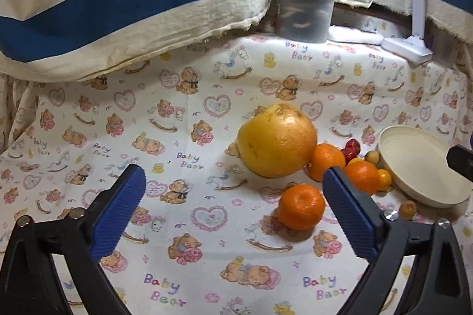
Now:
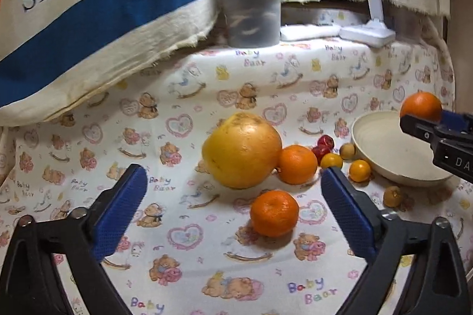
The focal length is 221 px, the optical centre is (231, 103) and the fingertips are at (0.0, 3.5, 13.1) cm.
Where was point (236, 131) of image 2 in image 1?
[278, 120]
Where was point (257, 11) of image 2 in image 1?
[310, 6]
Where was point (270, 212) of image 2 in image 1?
[300, 205]
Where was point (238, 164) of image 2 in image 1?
[275, 153]
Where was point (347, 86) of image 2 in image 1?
[381, 96]
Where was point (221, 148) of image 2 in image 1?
[261, 134]
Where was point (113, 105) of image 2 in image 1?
[152, 75]
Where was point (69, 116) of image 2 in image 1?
[102, 79]
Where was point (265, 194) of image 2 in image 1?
[295, 187]
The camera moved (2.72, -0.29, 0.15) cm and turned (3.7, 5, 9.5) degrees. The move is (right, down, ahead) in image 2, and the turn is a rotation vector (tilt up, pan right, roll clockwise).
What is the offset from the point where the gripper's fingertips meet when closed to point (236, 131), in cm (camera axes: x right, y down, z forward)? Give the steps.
Same point in image 1: (278, 120)
Lens distortion: small
Corrected for the turn = (278, 120) rotated by (-3.7, -5, -9.5) degrees = (262, 128)
Shift in x = 262 - 236 = 26 px
Pixels from centre = 262 - 231 = 31 px
Depth = (focal length * move right - pixels from centre * move ahead) / shift = (221 * 2.72 - 31 * 0.15) / 26 = (601.12 - 4.65) / 26 = 596.47 / 26 = 22.9 cm
Right of the camera = (x - centre x) * depth / focal length = (236 - 231) * 22.9 / 221 = 0.5 cm
Down from the camera = (y - centre y) * depth / focal length = (131 - 103) * 22.9 / 221 = 2.9 cm
From the fingertips = (right, down, depth) - fingertips = (0.5, 2.9, 22.9) - (0.0, 3.5, 13.1) = (0.5, -0.6, 9.8) cm
Would the fingertips close on that exact spot? no
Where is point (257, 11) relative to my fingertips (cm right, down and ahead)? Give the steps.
Same point in image 1: (310, 6)
Lens distortion: too large to triangulate
Depth by eye: about 27.0 cm
Right of the camera: about 3.3 cm
Down from the camera: about -12.1 cm
From the fingertips = (right, down, depth) - fingertips = (3.3, -12.1, 27.0) - (0.0, 3.5, 13.1) = (3.3, -15.6, 13.9) cm
Would the fingertips close on that exact spot? no
